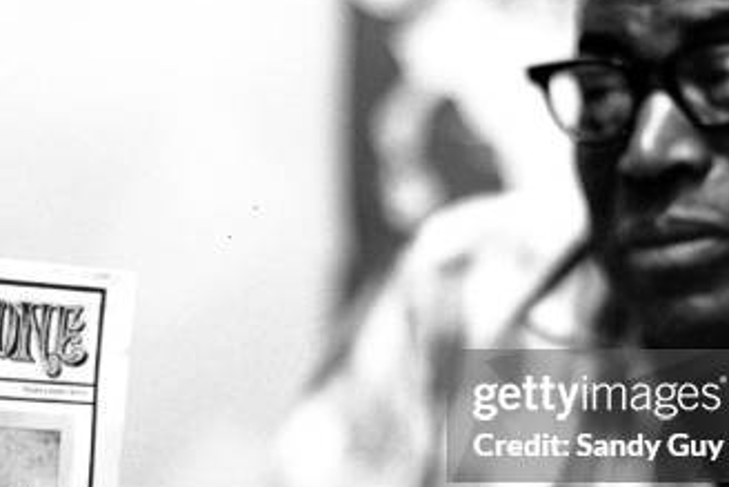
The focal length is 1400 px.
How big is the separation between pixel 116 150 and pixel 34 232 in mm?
80

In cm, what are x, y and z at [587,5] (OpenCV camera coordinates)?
(15, -16, 96)

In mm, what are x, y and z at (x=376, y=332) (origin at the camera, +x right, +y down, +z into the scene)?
(8, 62, 972)

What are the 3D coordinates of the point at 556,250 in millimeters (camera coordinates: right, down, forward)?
(134, 5, 984)

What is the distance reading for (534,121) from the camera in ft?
3.17

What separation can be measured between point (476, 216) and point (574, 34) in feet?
0.46

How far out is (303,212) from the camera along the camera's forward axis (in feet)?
3.15

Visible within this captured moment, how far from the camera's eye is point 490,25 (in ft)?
3.18

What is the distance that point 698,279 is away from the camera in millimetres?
941

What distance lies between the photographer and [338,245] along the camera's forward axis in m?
0.96

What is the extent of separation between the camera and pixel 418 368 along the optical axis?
38.4 inches

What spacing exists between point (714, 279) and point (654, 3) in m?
0.19

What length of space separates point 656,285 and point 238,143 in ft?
0.98

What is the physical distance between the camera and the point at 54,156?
37.8 inches

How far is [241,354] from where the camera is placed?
0.96 metres

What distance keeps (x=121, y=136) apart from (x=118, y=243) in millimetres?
74

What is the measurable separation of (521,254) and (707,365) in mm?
147

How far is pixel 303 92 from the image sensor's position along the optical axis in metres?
0.96
